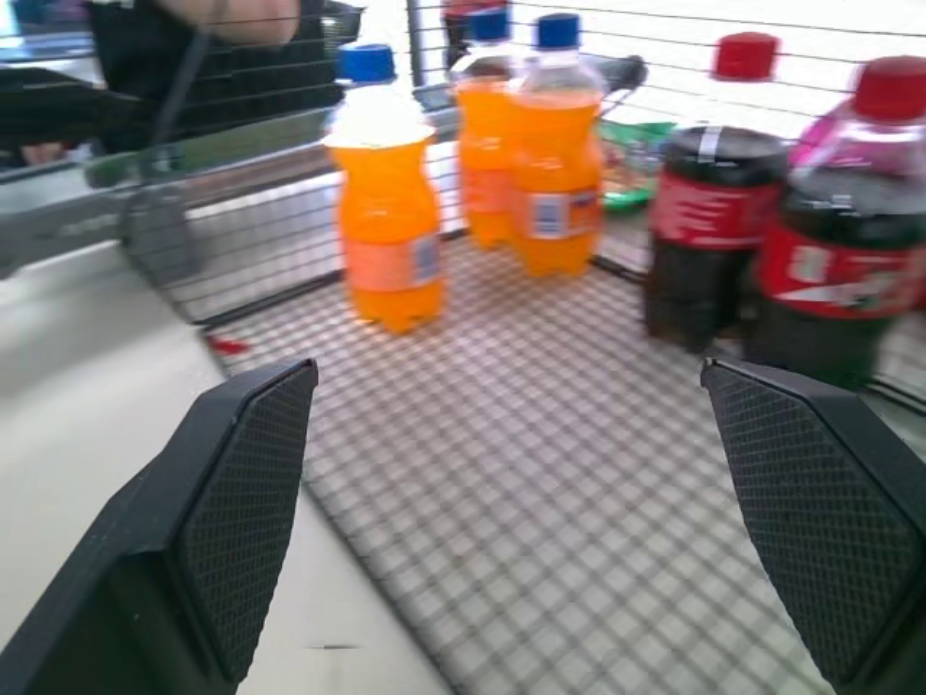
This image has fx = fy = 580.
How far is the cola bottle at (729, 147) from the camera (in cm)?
27.6
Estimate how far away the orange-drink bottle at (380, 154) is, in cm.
32.0
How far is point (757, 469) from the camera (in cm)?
8.5
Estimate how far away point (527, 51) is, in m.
0.37
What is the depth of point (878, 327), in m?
0.24
